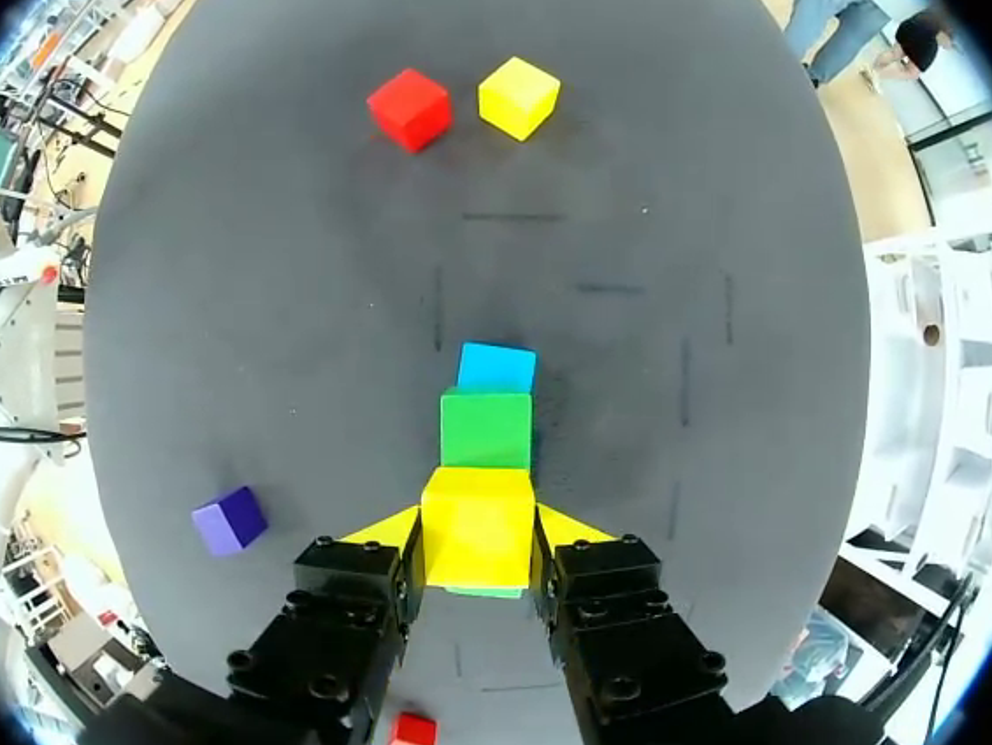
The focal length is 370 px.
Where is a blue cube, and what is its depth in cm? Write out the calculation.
Position in the image: (488, 366)
Opposite edges: (460, 365), (532, 374)
Size in the image = √((532 − 460)² + (374 − 365)²) = 73 px
Real size ≈ 2.9 cm
Distance from the camera = focal length × real size ÷ size in the image = 370 × 2.9 ÷ 73 = 14.7 cm
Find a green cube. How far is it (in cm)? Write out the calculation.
Position in the image: (485, 427)
Opposite edges: (442, 427), (531, 431)
Size in the image = √((531 − 442)² + (431 − 427)²) = 89 px
Real size ≈ 2.9 cm
Distance from the camera = focal length × real size ÷ size in the image = 370 × 2.9 ÷ 89 = 12.1 cm
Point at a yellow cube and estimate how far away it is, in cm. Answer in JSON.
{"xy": [517, 94], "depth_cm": 14.1}
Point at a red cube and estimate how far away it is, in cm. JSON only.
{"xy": [411, 106], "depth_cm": 14.0}
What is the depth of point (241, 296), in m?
0.173
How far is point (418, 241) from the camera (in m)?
0.174
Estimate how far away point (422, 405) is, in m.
0.179
